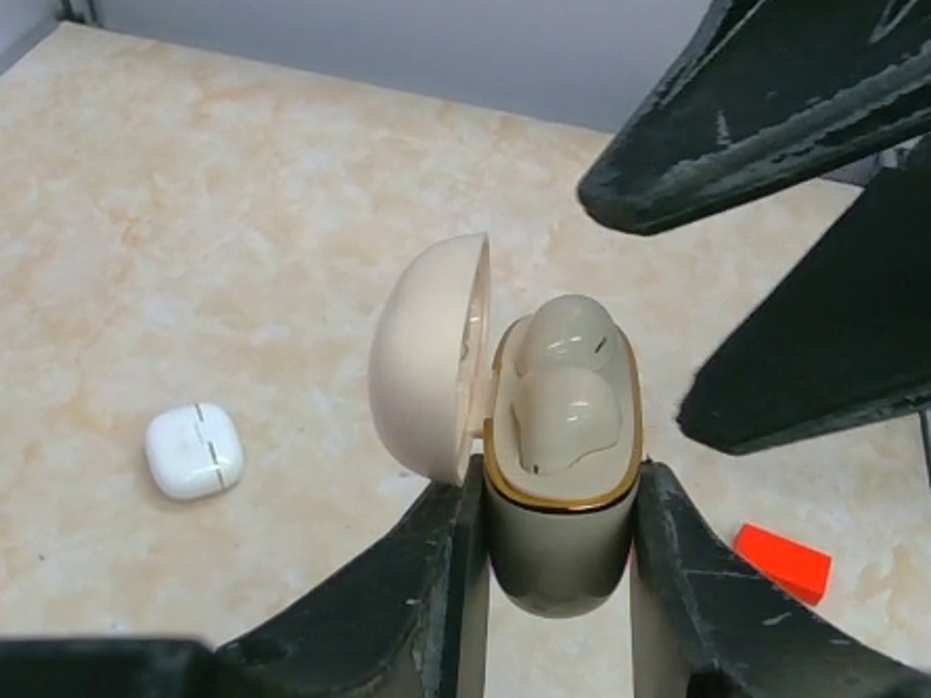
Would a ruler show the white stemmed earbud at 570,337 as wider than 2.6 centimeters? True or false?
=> False.
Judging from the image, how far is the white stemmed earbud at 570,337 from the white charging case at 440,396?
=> Approx. 2.4 centimeters.
